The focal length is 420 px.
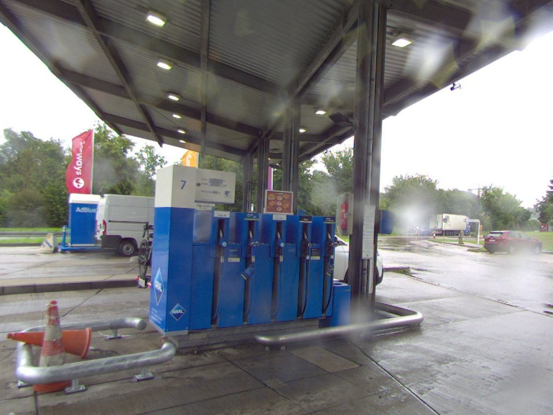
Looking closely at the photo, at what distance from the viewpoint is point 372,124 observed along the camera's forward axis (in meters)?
6.45

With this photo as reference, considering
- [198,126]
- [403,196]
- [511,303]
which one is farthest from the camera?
[403,196]

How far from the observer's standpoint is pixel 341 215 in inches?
248

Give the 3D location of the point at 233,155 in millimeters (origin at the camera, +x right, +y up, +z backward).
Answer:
(-2777, 3233, -27184)

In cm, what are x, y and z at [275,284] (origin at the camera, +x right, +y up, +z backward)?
(-1, -92, -519)

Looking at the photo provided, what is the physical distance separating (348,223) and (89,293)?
5123 millimetres

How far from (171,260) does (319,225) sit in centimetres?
208

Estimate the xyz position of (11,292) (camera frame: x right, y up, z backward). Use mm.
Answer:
(-4967, -1533, -8030)

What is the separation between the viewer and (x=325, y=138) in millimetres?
19791

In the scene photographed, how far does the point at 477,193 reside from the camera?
76.8 metres

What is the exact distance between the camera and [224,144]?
23106mm

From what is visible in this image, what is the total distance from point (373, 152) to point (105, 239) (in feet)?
44.7

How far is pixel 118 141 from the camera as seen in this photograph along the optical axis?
41.4 m

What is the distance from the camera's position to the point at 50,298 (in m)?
7.61

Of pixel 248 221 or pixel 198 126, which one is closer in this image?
pixel 248 221

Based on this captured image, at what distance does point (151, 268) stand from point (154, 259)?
0.10 metres

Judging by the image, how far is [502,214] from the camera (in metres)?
77.4

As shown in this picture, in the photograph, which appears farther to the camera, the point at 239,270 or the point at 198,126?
the point at 198,126

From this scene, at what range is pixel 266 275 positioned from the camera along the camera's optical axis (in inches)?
206

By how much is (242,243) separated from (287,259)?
0.69m

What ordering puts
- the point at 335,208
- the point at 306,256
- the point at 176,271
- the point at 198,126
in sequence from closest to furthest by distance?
the point at 176,271
the point at 306,256
the point at 335,208
the point at 198,126

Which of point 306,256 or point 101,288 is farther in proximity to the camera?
point 101,288

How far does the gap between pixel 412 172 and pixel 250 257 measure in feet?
255
